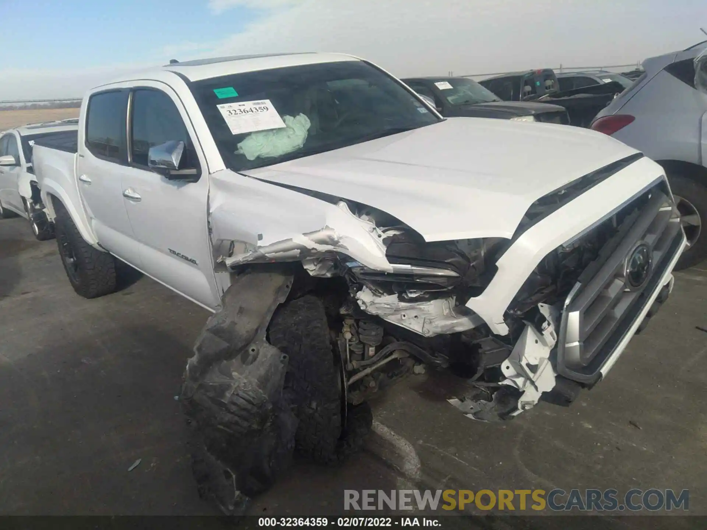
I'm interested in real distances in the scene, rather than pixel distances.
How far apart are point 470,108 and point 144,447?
694 cm

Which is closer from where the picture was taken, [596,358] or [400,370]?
[596,358]

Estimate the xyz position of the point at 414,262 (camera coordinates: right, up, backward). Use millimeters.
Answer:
(235, 9, -2072)

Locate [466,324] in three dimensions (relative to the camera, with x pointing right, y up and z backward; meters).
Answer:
(0.45, -0.23, -2.13)

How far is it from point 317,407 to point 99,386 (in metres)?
2.02

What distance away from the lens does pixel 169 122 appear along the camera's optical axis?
3.26 m

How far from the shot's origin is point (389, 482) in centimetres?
259

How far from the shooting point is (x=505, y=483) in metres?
2.50

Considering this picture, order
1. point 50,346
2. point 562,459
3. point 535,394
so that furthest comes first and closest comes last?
1. point 50,346
2. point 562,459
3. point 535,394

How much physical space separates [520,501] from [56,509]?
2.22 m

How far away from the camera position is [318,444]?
2.52 metres

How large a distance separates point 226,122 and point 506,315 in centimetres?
187

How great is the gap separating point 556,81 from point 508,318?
37.5ft

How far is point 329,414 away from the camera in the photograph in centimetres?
245

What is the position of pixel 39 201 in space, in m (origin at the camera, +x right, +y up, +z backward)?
(-4.33, 0.88, -7.41)

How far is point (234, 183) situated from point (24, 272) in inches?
199

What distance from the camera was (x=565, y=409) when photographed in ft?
9.79

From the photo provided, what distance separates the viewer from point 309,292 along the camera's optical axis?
2721 mm

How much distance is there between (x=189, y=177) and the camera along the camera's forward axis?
293 centimetres

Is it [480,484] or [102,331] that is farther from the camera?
[102,331]

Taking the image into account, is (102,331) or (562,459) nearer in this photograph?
(562,459)

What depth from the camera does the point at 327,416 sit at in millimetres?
2453

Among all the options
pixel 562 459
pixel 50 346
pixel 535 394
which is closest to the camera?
pixel 535 394
